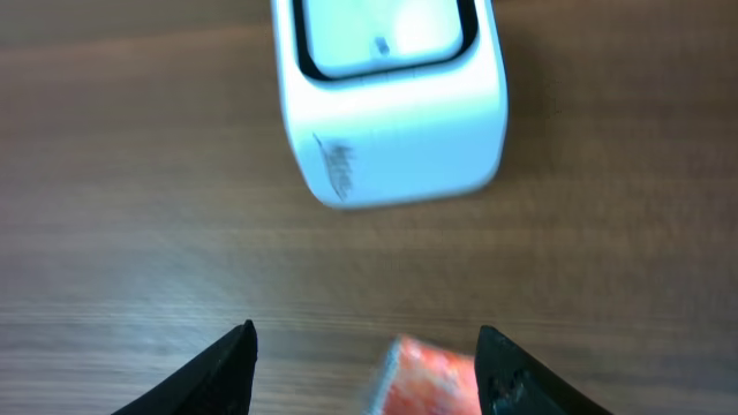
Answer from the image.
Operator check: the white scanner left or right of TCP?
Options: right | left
right
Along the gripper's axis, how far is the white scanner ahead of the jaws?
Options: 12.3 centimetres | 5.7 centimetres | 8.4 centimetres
8.4 centimetres
